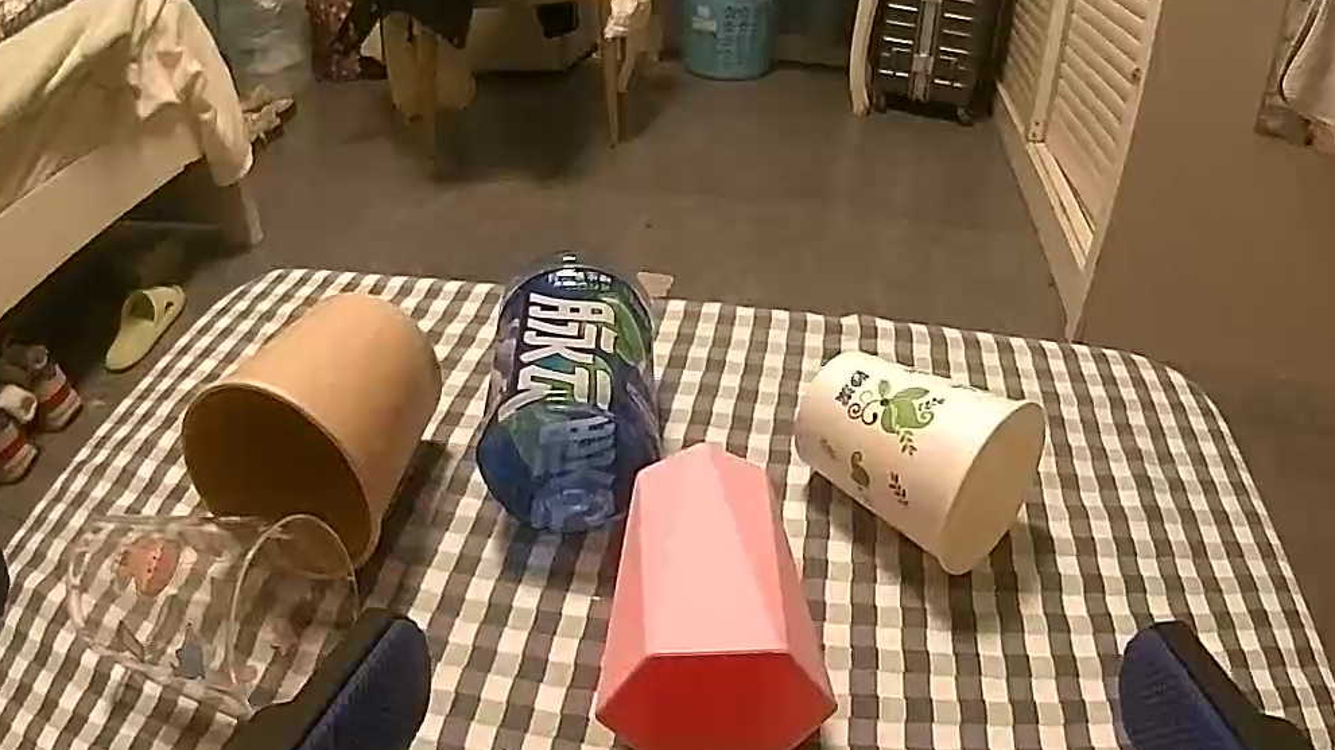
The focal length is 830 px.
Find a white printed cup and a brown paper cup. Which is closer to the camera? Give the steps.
White printed cup: pixel (939, 457), depth ≈ 28.3 cm
Brown paper cup: pixel (318, 420), depth ≈ 24.3 cm
Comparison: 24.3 < 28.3
Answer: brown paper cup
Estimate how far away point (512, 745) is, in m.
0.237
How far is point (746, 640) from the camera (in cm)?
20.9
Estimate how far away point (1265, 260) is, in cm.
121.4
